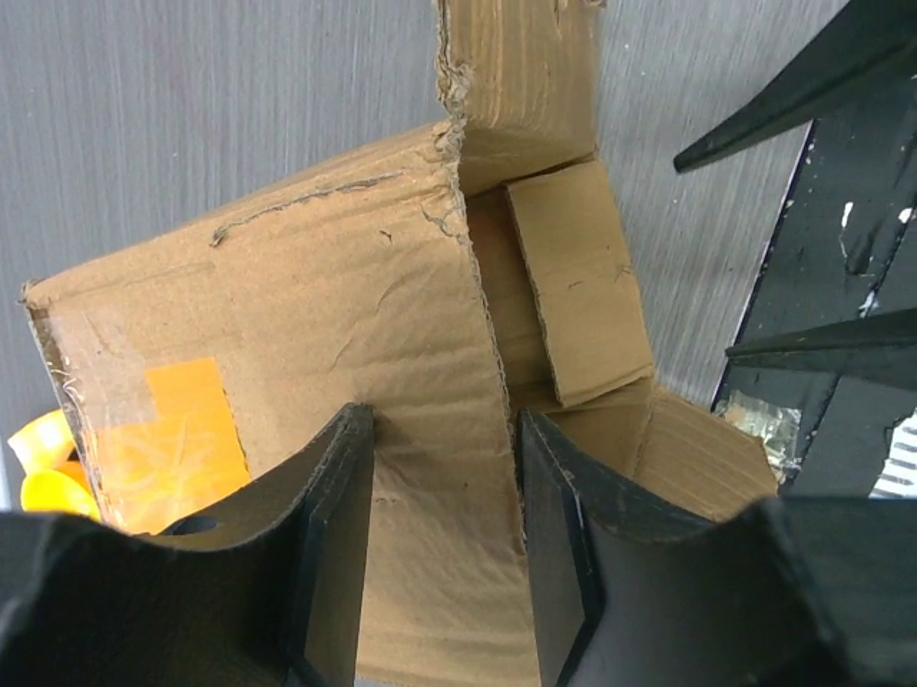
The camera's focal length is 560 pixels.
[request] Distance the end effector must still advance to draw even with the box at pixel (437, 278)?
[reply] Approximately 1.3 cm.
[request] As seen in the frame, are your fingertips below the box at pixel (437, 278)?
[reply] Yes.
